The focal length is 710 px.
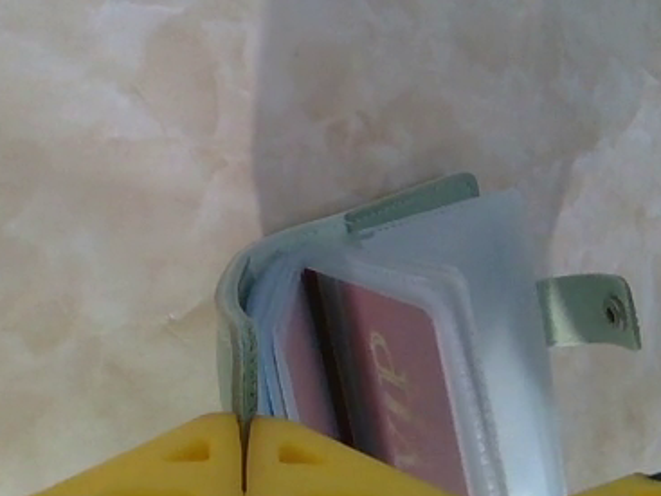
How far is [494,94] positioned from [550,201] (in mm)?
48

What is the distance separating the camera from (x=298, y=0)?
0.575 feet

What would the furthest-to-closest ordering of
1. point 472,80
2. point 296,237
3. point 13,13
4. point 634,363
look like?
point 634,363
point 472,80
point 296,237
point 13,13

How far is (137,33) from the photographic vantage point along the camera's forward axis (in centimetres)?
14.1

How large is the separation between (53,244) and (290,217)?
0.061m

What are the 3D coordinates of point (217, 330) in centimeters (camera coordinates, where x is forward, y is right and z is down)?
(15.3, -2.5, 1.8)

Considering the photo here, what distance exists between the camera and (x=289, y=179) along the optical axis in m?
0.171

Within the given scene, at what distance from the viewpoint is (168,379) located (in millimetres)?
145

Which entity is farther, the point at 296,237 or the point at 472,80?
the point at 472,80

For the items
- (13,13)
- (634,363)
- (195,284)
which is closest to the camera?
(13,13)

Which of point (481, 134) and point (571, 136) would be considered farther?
point (571, 136)

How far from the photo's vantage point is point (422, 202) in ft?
0.669

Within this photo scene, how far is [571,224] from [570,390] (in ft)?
0.195

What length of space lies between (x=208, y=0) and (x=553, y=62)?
0.160 meters

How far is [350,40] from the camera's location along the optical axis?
0.619 feet

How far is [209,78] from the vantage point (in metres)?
0.155

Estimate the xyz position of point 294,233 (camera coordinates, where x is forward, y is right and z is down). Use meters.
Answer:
(0.171, -0.009, -0.004)

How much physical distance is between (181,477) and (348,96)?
5.17 inches

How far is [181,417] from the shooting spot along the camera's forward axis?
0.483 feet

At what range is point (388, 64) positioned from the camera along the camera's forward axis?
0.200m

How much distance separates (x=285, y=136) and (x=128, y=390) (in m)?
0.070

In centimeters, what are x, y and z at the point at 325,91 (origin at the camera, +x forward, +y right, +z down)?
(18.1, -0.2, -4.0)

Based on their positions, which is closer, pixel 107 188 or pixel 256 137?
pixel 107 188
